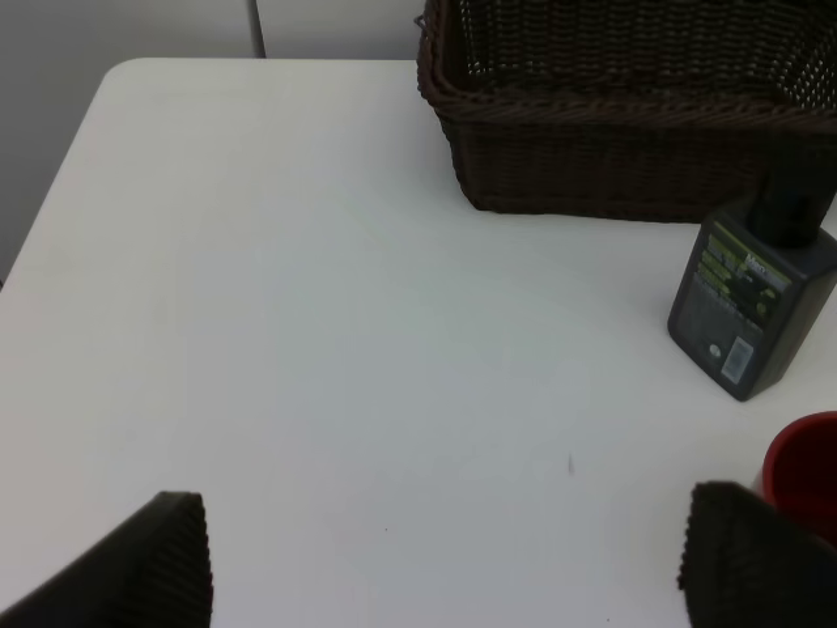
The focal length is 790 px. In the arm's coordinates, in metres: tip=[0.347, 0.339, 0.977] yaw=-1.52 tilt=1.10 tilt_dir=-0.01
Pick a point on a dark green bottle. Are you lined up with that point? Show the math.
Dark green bottle: pixel (752, 295)
Going straight down, the gripper lands: below the picture
Error right in the picture ≈ 0.186 m
Error up in the picture ≈ 0.214 m
Picture right, in the arm's axes = (cos(yaw), sin(yaw)) = (cos(-1.52), sin(-1.52)) = (0.051, -0.999)
Picture up, in the arm's axes = (-sin(yaw), cos(yaw)) = (0.999, 0.051)
Move = error right · picture right + error up · picture up = 0.186 · (0.051, -0.999) + 0.214 · (0.999, 0.051) = (0.223, -0.175) m
Goal = tip + move = (0.347, 0.339) + (0.223, -0.175) = (0.570, 0.164) m
Length of the move = √(0.223² + (-0.175)²) = 0.283 m
Lined up (within 0.02 m)? 0.283 ≥ 0.02, so no
